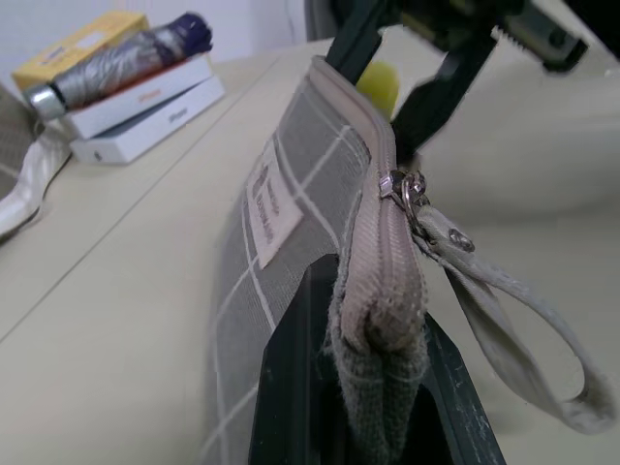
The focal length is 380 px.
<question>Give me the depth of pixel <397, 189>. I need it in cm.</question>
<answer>7.9</answer>
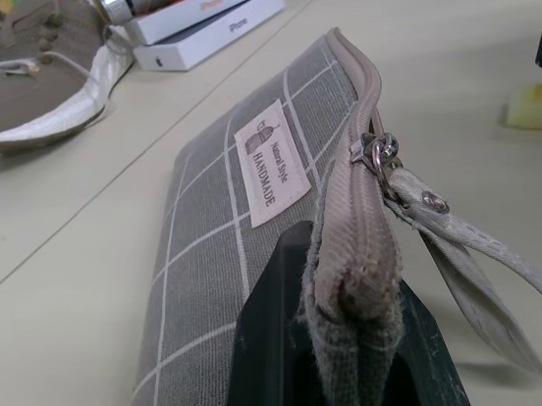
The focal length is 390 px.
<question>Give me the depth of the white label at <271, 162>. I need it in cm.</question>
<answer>14.1</answer>
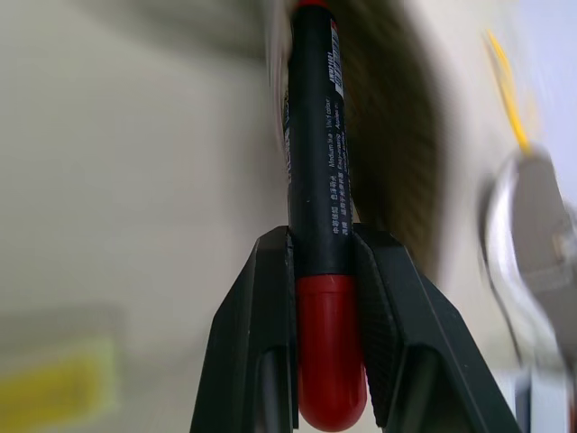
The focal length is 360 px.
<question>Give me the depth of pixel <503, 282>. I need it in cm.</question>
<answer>34.2</answer>
